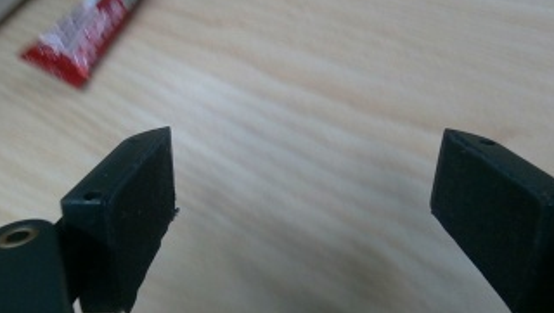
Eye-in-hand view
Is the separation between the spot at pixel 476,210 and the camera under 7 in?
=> Yep
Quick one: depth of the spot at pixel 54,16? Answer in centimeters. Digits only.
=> 18.4
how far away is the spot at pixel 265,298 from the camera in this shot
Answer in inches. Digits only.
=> 4.7
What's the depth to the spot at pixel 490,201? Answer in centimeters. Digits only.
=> 7.9
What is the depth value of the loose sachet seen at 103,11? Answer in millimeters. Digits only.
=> 165
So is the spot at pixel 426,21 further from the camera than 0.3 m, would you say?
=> Nope
